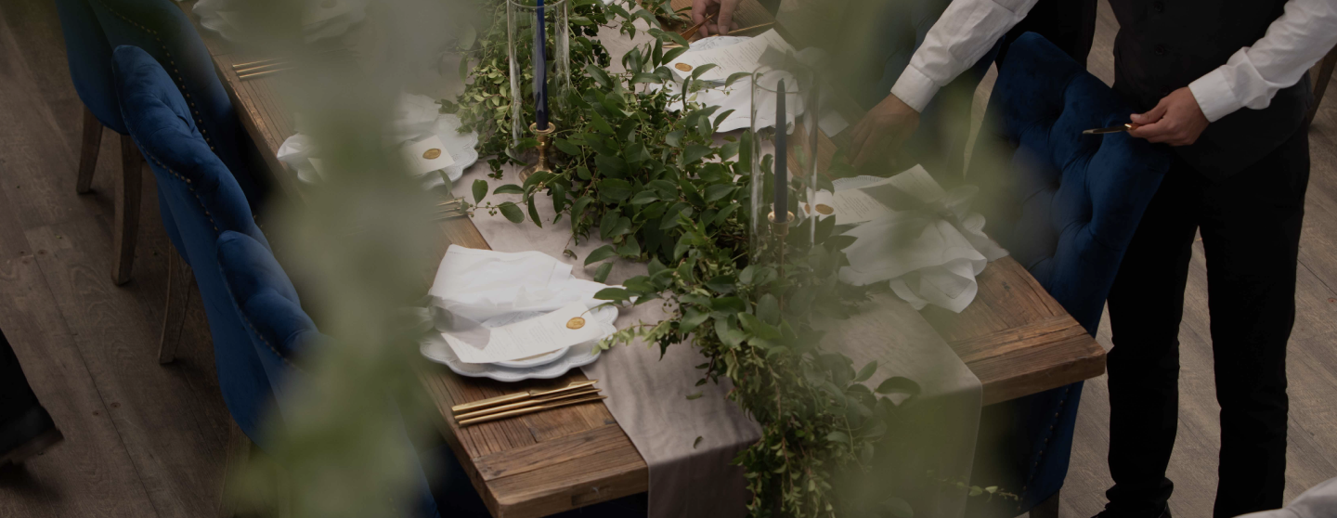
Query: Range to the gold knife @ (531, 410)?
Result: 2.6 m.
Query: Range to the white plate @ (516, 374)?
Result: 2.6 m.
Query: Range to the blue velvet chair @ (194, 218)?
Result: 2.8 m.
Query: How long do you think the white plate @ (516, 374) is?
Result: 0.3 m.
